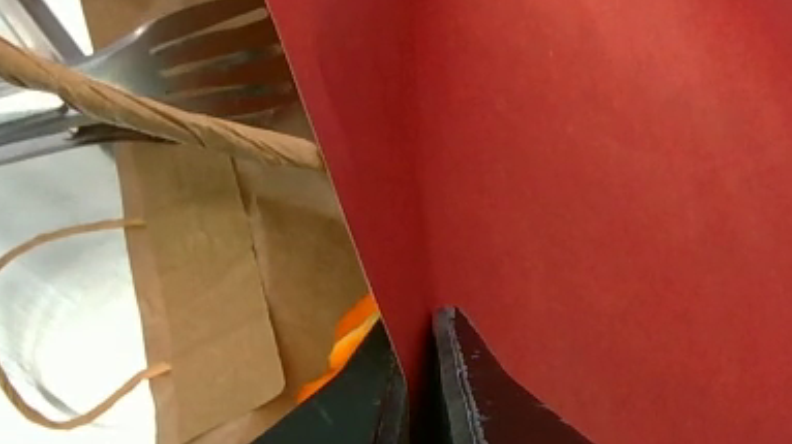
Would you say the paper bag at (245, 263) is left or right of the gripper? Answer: Left
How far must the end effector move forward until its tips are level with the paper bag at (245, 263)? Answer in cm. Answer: 11.8 centimeters
